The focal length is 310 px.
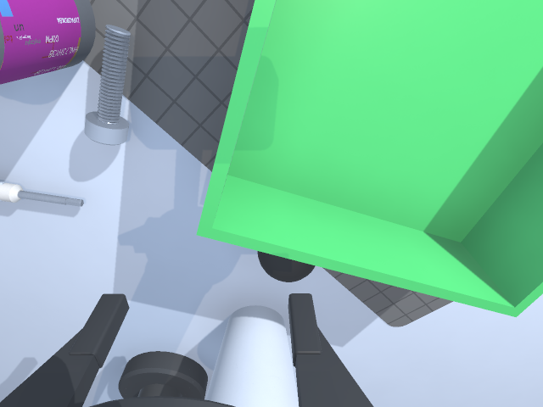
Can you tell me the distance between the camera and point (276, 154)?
19.9cm

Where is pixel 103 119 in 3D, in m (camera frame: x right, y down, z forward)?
(-0.096, -0.048, 0.174)

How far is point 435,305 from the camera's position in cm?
27.6

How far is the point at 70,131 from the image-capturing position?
19.5 cm

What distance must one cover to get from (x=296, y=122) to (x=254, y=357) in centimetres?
17.1

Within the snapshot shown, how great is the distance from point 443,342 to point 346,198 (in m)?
0.201

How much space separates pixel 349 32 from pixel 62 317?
0.333m

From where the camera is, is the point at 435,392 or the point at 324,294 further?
the point at 435,392

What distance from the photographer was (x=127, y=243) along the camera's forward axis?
9.51 inches

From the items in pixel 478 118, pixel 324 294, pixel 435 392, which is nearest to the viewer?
pixel 478 118

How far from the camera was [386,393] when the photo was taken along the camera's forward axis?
1.156ft

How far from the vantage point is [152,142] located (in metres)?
0.198

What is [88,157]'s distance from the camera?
204 mm

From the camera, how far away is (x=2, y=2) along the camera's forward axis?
0.106 metres

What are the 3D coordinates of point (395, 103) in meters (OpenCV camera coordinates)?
(0.072, -0.059, 0.182)

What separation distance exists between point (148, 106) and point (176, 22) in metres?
0.050
